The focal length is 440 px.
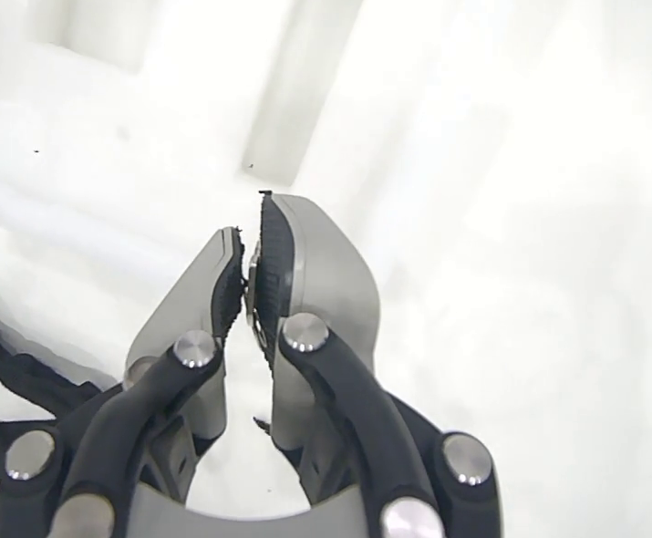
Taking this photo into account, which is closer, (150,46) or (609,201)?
(150,46)

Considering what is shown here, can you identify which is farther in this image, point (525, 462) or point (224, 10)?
point (525, 462)

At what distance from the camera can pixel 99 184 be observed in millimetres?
172

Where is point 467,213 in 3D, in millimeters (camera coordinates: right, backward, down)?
(65, -214, -26)

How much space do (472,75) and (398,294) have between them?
10.9cm

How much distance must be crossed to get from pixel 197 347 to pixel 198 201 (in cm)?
10.6

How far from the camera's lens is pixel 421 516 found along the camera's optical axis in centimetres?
6.2

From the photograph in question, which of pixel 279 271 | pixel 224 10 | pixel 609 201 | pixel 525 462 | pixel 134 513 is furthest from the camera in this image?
pixel 525 462

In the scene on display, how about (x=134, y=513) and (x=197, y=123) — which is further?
(x=197, y=123)

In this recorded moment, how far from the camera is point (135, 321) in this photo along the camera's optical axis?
23.7cm

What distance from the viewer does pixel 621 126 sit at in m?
0.200

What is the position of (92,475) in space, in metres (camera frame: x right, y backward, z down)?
(-0.035, -0.062, 0.031)

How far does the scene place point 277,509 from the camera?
0.942 feet

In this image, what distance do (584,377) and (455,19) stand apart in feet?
0.639

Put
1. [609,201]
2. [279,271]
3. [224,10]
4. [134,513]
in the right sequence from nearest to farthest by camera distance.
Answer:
[134,513], [279,271], [224,10], [609,201]

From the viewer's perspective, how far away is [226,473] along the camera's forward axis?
0.278 m

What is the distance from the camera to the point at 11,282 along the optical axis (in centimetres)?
22.5

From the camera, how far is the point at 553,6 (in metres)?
0.181

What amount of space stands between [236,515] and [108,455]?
0.263 metres

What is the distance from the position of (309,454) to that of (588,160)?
7.42 inches

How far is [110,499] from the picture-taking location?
0.059m

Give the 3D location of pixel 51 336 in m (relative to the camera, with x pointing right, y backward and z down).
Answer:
(-0.163, -0.239, 0.042)

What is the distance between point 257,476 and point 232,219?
0.180 meters
